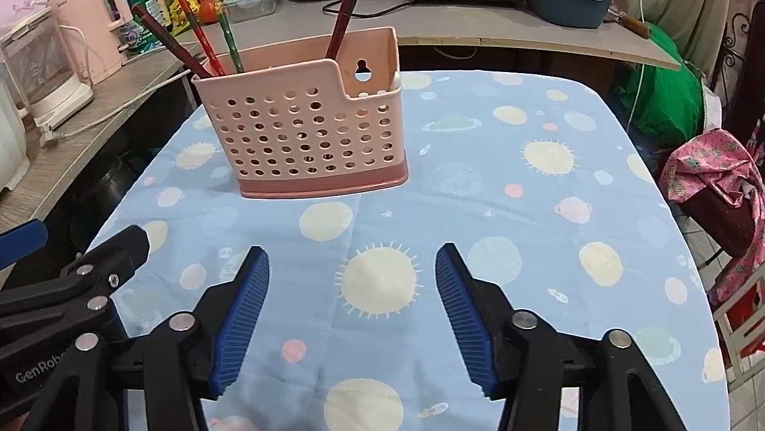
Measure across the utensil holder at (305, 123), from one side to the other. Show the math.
Physical size: about 16.1 cm
Opposite edges: (291, 40), (313, 196)
Apparent size = sqrt((313 - 291)^2 + (196 - 40)^2) = 158 px
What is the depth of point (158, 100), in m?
0.672
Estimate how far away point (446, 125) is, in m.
0.420
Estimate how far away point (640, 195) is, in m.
0.286
